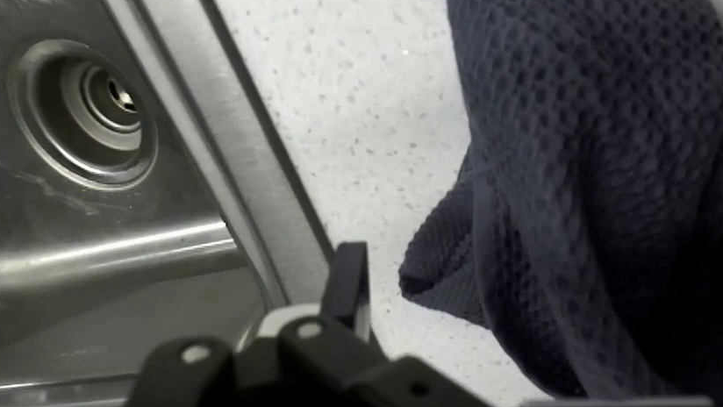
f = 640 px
<question>Depth reading at the point at [324, 53], in inches? Just the number.</question>
<answer>9.8</answer>
<question>Figure out whether the point at [166, 245] or the point at [556, 58] is nearer the camera.</question>
<answer>point at [556, 58]</answer>
<question>In this picture, how far from the camera is the point at [655, 103], in inches? Just the number.</question>
<answer>6.3</answer>
<question>How far does the camera sit from the point at [685, 217], in inches? Just the number.</question>
<answer>6.4</answer>
